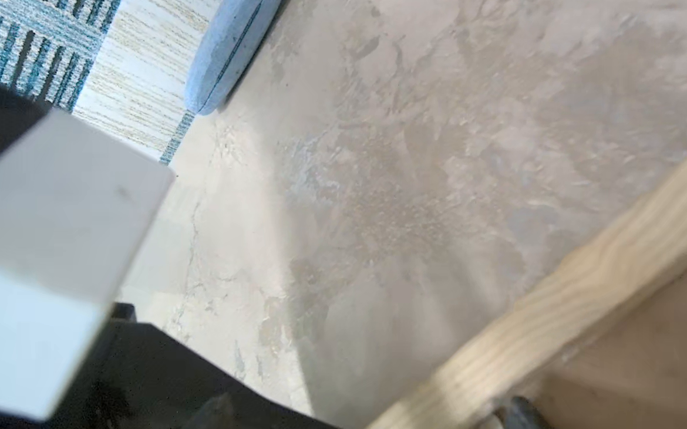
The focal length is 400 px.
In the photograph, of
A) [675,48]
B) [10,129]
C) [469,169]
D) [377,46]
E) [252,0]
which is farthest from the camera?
[252,0]

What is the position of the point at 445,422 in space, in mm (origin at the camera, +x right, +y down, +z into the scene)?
(29, 55, 114)

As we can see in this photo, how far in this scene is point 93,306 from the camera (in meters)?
0.052

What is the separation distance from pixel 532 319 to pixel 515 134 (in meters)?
0.061

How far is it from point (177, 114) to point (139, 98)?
0.046 metres

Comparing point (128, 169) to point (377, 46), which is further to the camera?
point (377, 46)

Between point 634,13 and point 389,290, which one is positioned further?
point 389,290

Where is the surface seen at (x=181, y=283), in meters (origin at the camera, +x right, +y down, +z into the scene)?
(-0.132, 0.053, 0.337)

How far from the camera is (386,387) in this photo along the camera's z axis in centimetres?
14.7

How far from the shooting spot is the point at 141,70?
49.6 cm

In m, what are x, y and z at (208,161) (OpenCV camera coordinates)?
(-0.126, -0.047, 0.380)

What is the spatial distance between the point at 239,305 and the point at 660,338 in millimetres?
214

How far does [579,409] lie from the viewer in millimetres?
97

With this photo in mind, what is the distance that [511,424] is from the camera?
0.090m

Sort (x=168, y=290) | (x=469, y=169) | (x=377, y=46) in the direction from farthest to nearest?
(x=168, y=290)
(x=377, y=46)
(x=469, y=169)

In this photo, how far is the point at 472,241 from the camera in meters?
0.135

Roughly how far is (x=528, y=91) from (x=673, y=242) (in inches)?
2.67

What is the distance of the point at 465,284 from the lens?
133 millimetres

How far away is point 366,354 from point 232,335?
11.7 centimetres

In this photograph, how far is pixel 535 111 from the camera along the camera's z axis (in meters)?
0.130

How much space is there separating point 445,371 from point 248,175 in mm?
219

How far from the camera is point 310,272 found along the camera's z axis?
0.204 meters

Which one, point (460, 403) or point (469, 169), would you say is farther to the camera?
point (469, 169)
